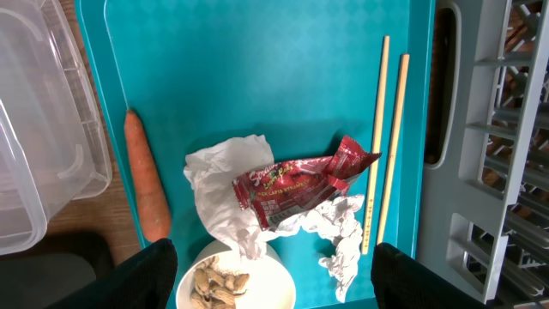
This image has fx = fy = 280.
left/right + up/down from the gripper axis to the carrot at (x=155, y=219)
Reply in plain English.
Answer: To center the carrot at (x=155, y=219) on the tool axis, the gripper moves 11.4 cm left and 9.9 cm down.
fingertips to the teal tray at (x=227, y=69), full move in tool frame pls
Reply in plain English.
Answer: In the gripper's frame, the offset from the fingertips to the teal tray at (x=227, y=69) is 4.3 cm left, 3.1 cm up and 19.3 cm forward.
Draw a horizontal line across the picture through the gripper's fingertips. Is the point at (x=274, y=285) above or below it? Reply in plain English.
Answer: The point at (x=274, y=285) appears below the gripper's fingertips in the picture.
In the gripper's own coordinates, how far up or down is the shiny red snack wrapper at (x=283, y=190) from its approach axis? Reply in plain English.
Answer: Move 7.2 cm down.
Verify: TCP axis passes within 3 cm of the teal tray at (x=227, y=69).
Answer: nope
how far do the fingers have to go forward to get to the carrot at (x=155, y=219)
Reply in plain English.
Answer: 14.0 cm or so.
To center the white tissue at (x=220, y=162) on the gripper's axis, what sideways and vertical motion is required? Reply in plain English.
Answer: The gripper should go 5.2 cm left and 5.1 cm down.
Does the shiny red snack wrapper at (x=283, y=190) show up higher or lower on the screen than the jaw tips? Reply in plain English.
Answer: In the 2D image, the shiny red snack wrapper at (x=283, y=190) appears higher than the jaw tips.
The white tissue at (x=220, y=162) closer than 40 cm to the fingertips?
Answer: yep
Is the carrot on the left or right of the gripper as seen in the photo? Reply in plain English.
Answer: Looks like left.
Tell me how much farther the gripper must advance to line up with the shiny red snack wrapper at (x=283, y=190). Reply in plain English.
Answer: The shiny red snack wrapper is 15.0 cm ahead.
